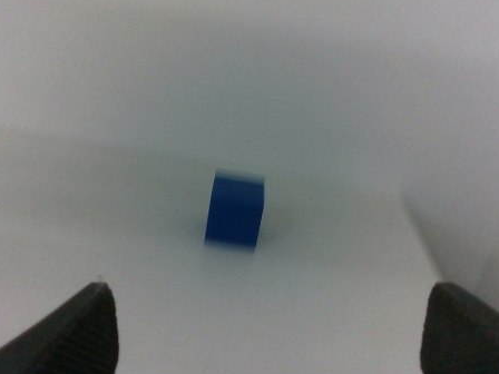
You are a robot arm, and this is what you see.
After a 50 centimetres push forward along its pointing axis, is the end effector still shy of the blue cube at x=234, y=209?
no

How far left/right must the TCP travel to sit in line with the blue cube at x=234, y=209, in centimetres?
left 1.5

